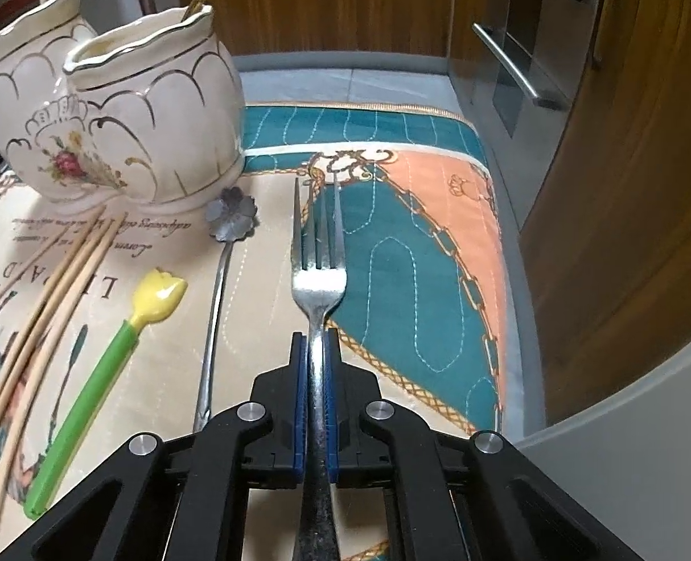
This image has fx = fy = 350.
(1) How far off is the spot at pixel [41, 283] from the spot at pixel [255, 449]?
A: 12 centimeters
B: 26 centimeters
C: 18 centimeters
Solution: C
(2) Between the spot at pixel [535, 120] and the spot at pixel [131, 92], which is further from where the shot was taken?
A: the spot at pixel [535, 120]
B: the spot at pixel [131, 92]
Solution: A
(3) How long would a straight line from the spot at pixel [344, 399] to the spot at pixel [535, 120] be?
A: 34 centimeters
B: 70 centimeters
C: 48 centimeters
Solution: B
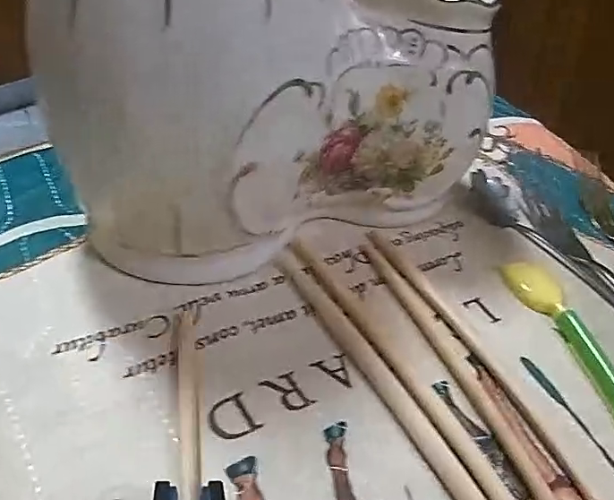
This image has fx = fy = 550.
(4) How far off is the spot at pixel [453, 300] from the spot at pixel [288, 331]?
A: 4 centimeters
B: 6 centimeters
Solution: B
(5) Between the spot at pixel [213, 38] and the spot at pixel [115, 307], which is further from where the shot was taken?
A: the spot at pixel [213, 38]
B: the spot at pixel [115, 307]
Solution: B
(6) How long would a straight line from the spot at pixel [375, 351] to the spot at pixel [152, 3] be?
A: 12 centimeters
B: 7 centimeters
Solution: A
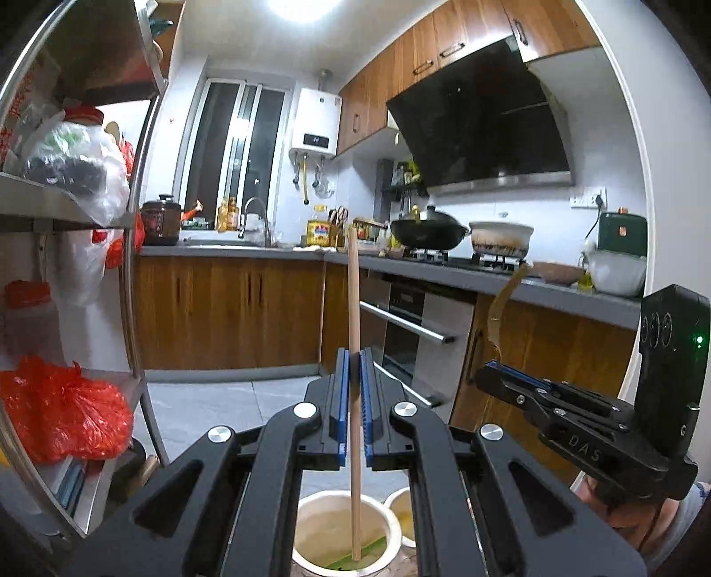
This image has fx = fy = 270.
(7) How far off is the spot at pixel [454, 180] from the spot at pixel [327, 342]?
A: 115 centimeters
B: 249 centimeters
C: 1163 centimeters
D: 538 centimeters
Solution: A
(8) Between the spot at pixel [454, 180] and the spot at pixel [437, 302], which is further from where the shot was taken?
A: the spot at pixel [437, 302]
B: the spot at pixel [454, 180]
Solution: B
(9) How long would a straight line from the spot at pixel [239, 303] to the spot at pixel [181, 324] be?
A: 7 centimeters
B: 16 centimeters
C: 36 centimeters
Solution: C
